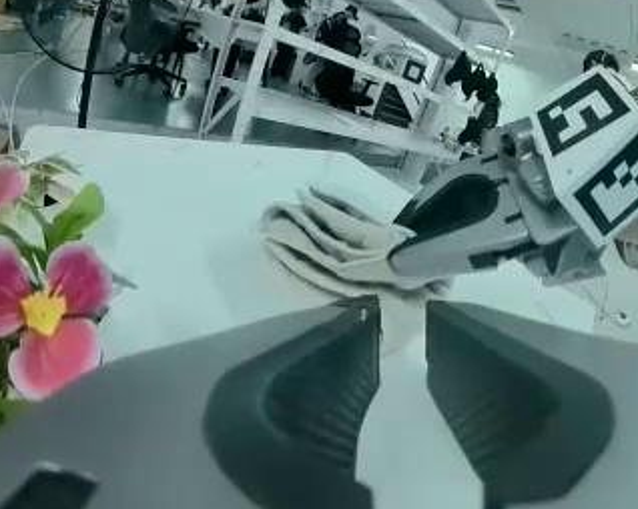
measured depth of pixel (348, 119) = 1.79 meters
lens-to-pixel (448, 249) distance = 0.19 meters
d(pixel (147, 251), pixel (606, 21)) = 4.55 meters
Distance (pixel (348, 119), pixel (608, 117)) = 1.86 meters
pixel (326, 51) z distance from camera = 1.23 meters
